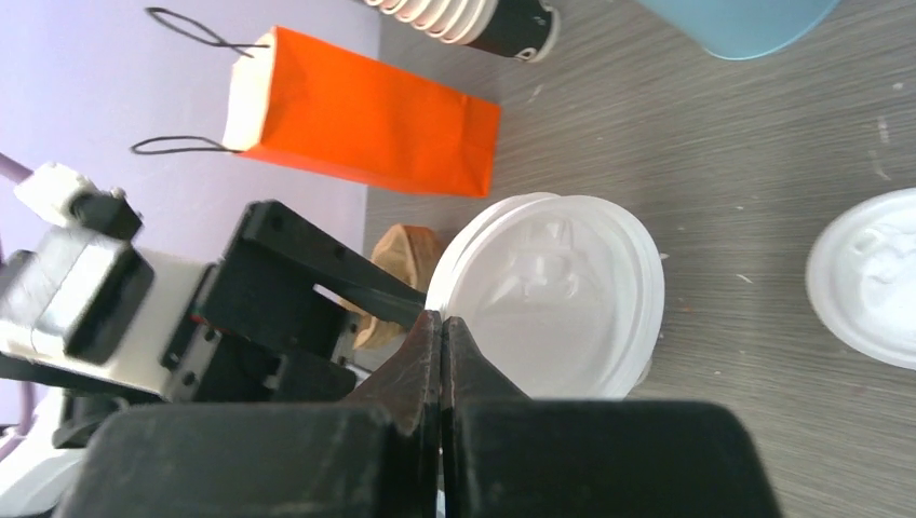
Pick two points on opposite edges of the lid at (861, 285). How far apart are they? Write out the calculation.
Physical span ≈ 8.0 cm
Edge pixels: (861, 204), (861, 351)
Span in the image = 351 - 204 = 147 px
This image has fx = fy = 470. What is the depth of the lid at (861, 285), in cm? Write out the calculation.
Distance from the camera = focal length × physical span / span in the image = 470 × 8.0 / 147 = 25.6 cm
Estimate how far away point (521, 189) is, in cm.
51.8
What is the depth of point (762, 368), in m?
0.311
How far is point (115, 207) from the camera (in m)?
0.164
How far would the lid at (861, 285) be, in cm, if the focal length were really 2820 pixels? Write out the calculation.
Distance from the camera = focal length × physical span / span in the image = 2820 × 8.0 / 147 = 153.5 cm
